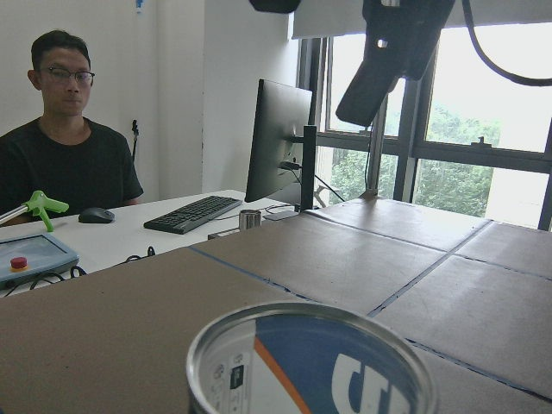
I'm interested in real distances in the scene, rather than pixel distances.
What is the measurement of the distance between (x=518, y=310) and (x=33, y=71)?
1.472 m

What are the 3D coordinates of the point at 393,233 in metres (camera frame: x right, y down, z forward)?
(0.291, 0.060, 0.996)

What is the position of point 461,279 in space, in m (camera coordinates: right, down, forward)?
(0.340, 0.129, 0.735)

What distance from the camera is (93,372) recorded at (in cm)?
42.8

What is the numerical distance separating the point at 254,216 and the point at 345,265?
32.7cm

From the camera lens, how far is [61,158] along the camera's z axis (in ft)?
4.418

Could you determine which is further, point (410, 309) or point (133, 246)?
point (133, 246)

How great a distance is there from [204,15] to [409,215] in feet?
5.705

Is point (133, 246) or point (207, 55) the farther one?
point (207, 55)

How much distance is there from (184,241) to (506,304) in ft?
2.642

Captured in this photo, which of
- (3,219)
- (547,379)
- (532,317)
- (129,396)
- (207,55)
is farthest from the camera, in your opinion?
(207,55)

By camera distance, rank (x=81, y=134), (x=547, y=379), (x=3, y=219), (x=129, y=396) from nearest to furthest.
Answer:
(x=129, y=396), (x=547, y=379), (x=3, y=219), (x=81, y=134)

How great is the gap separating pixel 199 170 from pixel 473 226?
173.5 cm

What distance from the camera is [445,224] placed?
3.642 feet

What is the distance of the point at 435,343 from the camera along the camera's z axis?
1.715 feet

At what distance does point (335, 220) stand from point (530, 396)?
684mm

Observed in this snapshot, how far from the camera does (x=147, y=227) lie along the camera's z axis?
123.7 cm

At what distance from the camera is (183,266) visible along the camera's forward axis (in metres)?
0.713

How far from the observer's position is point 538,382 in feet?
1.489

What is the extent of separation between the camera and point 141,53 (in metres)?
2.471

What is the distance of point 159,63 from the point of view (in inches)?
99.09

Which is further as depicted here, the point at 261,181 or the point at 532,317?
the point at 261,181

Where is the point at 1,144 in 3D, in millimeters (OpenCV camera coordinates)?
(-876, -207, 1272)
